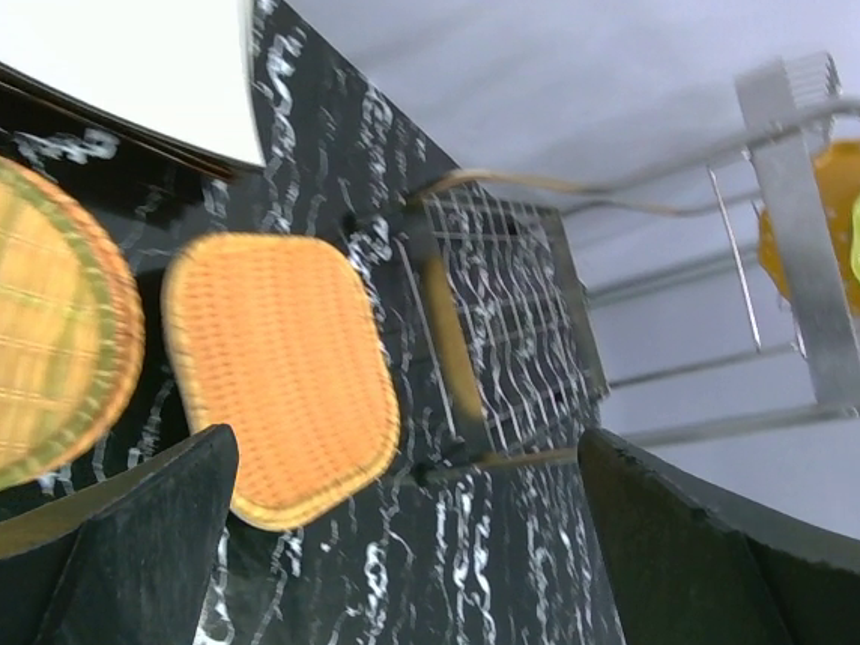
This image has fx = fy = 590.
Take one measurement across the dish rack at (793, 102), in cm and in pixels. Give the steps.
True span ~ 32.8 cm
Edges: (423, 299), (830, 236)
Span in the image = sqrt((830 - 423)**2 + (299 - 236)**2) = 412 px
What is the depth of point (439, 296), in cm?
55.8
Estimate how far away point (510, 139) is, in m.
0.747
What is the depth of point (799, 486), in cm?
83.0
